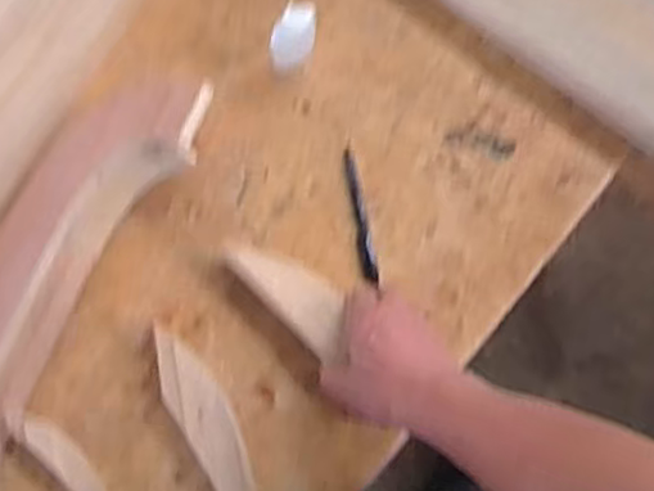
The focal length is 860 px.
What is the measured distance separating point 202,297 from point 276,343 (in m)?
0.080

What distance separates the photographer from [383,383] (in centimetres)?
62.5

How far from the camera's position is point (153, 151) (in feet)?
2.398

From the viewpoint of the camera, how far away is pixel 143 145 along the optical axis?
2.389ft

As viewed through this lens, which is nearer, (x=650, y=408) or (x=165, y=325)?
(x=165, y=325)

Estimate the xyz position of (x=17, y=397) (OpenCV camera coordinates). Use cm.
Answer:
(-26.7, 13.1, 73.6)

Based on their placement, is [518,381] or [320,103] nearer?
[320,103]

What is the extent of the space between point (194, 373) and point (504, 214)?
0.308m

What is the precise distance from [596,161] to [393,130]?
185 millimetres

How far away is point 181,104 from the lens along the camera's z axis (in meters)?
0.707

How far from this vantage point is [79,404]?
0.751 metres

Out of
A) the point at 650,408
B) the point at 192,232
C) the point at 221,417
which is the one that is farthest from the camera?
the point at 650,408

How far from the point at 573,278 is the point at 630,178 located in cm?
20.1

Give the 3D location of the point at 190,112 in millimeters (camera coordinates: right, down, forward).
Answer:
(-112, -110, 705)

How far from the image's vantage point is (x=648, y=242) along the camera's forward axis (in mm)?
1519

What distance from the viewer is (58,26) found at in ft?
2.602

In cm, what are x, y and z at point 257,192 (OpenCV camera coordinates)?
(-6.4, -4.9, 78.5)

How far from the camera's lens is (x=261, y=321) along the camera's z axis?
29.86 inches

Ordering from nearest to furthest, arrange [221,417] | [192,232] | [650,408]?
[221,417] → [192,232] → [650,408]

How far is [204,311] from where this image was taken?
766mm

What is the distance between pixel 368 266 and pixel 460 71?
20.4 centimetres

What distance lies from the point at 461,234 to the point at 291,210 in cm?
15.6
